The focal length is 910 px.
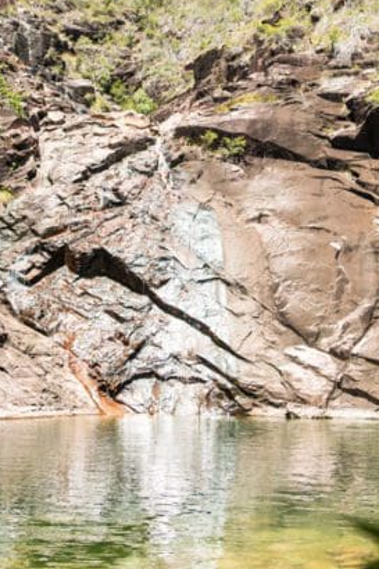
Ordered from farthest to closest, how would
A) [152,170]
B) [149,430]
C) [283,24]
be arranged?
1. [283,24]
2. [152,170]
3. [149,430]

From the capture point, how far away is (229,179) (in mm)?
39146

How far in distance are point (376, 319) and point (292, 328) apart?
10.5 ft

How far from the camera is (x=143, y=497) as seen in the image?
14587 millimetres

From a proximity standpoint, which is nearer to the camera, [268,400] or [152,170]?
[268,400]

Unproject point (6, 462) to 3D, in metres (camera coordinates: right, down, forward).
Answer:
(-3.51, 3.37, 18.39)

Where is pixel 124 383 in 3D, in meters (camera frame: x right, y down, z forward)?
(-2.35, 3.53, 34.18)

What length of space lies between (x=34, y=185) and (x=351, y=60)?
17.5m

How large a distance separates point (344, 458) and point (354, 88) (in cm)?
2616

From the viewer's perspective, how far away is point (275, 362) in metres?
34.2

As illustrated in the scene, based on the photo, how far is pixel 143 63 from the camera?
66.7 meters

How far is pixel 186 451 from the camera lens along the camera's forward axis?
21655mm

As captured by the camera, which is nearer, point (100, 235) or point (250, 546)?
point (250, 546)

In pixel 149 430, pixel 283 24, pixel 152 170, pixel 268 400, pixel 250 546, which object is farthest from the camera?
pixel 283 24

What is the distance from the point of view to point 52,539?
10993 millimetres

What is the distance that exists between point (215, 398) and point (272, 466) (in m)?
15.0

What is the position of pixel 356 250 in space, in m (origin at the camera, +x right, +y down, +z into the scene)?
(6.70, -1.39, 36.21)

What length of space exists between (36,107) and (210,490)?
31350mm

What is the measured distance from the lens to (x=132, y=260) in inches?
1436

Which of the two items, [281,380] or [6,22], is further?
[6,22]

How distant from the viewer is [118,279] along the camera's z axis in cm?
3664

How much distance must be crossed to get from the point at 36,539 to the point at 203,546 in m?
1.92

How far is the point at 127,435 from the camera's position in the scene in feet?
85.2
